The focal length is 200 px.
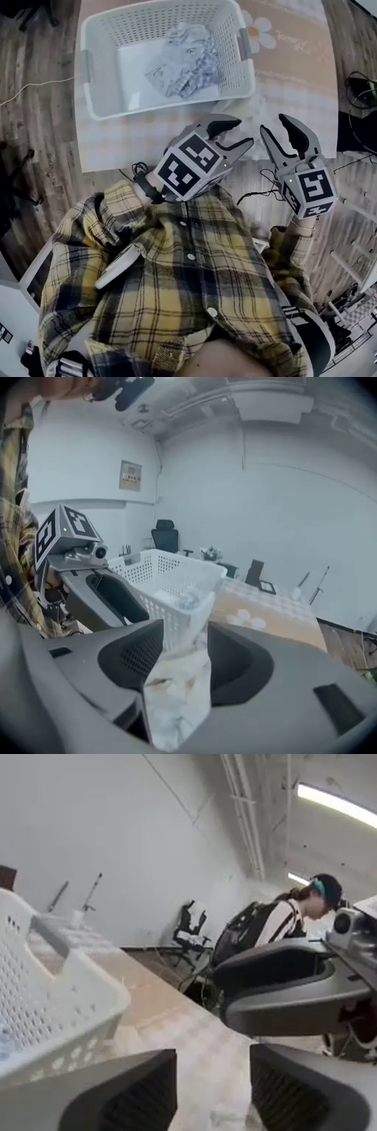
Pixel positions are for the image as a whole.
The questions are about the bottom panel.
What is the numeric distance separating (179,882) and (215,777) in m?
1.654

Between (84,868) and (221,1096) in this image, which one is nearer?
(221,1096)

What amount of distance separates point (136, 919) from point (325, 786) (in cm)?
328.8

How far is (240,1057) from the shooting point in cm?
49.2

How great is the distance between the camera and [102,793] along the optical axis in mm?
1446

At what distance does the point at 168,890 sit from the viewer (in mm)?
2999

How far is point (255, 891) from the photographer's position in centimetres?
570.6

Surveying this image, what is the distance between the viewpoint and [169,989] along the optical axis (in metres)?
0.698

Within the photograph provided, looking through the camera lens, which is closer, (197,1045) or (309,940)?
(309,940)

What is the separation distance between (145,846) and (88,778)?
989 mm

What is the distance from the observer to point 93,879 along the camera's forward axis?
186.1 cm

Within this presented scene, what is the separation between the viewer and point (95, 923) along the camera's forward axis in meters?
2.167

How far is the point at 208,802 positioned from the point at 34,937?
9.889 feet

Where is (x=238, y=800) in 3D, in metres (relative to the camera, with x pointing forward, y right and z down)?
(2.509, 0.678, -2.058)

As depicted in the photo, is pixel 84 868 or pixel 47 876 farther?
pixel 84 868

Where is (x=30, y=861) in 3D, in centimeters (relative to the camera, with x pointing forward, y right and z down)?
(127.9, -120.3, -60.8)

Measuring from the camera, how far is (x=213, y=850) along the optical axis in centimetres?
351.1
